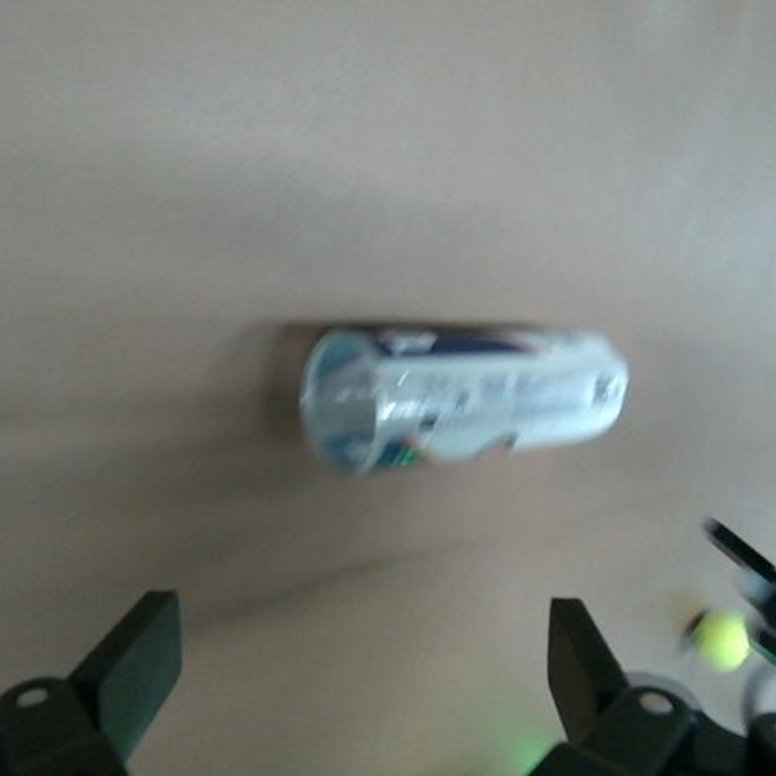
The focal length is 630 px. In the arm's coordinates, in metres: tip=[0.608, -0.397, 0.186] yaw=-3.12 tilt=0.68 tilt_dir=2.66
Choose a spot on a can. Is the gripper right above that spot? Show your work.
Can: pixel (393, 396)
Where the gripper would land: (164, 407)
Gap right in the picture ~ 0.092 m
Gap up in the picture ~ 0.003 m
Picture right, in the arm's axes = (cos(yaw), sin(yaw)) = (cos(-3.12), sin(-3.12)) = (-1.000, -0.022)
Picture up, in the arm's axes = (-sin(yaw), cos(yaw)) = (0.022, -1.000)
Move = gap right * picture right + gap up * picture up = 0.092 * (-1.000, -0.022) + 0.003 * (0.022, -1.000) = (-0.092, -0.005) m
Target = tip + move = (0.608, -0.397) + (-0.092, -0.005) = (0.516, -0.402) m
Length of the move = sqrt((-0.092)**2 + (-0.005)**2) = 0.092 m
Lined up (within 0.02 m)? 0.092 >= 0.02, so no
